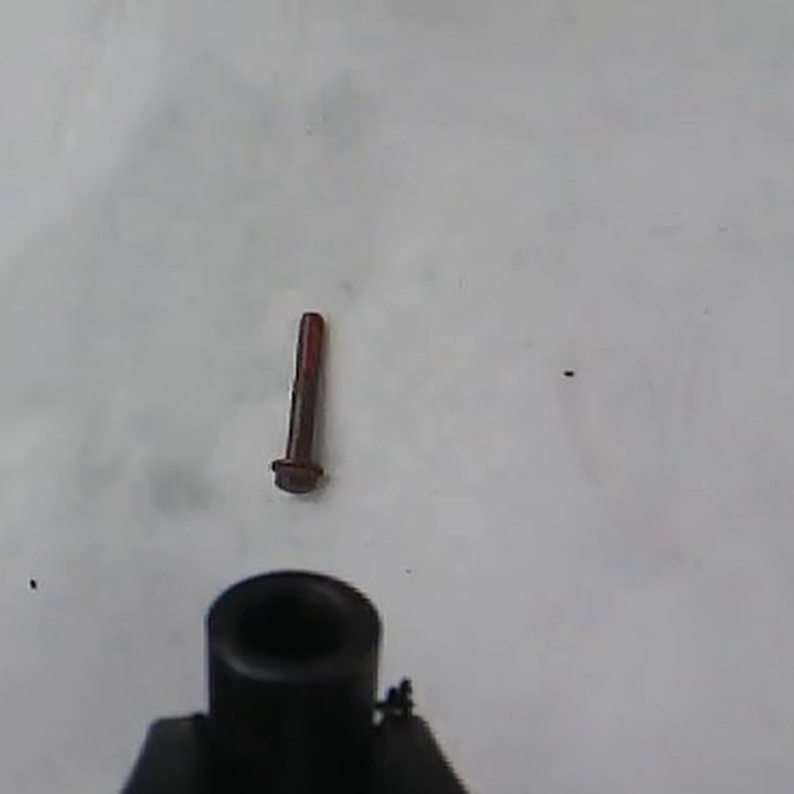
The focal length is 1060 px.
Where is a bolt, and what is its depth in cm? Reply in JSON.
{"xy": [301, 400], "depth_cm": 42.7}
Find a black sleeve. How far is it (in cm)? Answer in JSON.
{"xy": [292, 642], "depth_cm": 11.1}
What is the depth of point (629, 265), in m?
0.40
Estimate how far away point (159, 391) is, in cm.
45.9
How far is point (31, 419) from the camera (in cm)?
48.1
